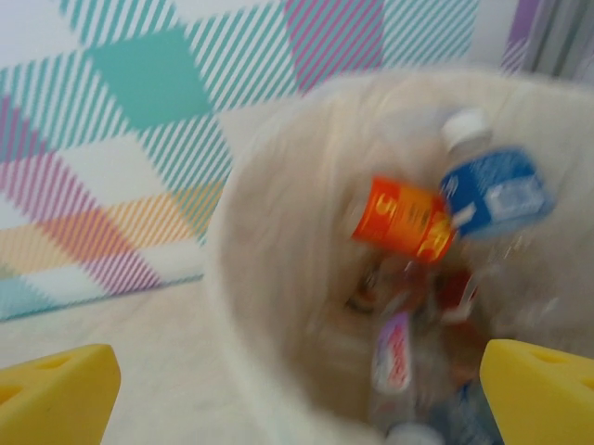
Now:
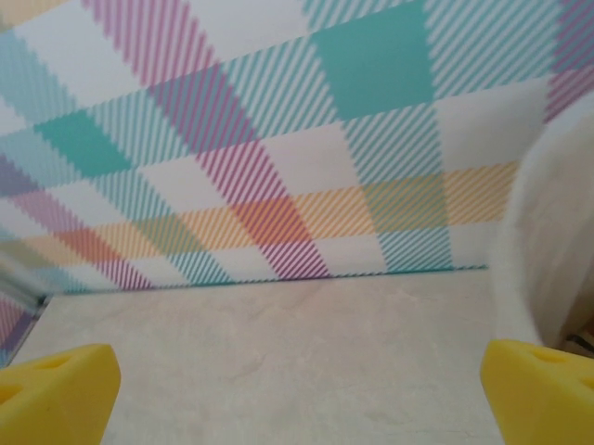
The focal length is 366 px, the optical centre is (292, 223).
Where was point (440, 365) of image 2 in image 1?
hidden
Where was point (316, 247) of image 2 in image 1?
[140, 257]
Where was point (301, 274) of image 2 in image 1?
[132, 287]
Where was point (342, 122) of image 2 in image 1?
[137, 132]
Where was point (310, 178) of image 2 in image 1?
[118, 188]
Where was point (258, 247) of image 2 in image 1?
[78, 264]
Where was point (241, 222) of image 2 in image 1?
[53, 239]
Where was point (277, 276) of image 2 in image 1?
[107, 292]
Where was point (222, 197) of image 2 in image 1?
[24, 214]
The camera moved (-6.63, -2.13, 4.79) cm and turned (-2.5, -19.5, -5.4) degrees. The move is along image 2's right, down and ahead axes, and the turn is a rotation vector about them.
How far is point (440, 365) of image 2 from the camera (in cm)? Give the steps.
In image 1: hidden, so can't triangulate
Depth: about 41.7 cm
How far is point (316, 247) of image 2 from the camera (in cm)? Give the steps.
In image 1: (140, 257)
Lens distortion: small
Corrected for the turn = (140, 257) rotated by (2.5, 19.5, 5.4) degrees = (271, 231)
Shift in x = 271 - 316 = -45 px
Pixels from centre = 271 - 292 = -21 px
Depth = (focal length * move right - pixels from centre * move ahead) / shift = (366 * (-6.63) - (-21) * 4.79) / (-45) = (-2426.58 - (-100.59)) / (-45) = -2325.99 / (-45) = 51.7 cm
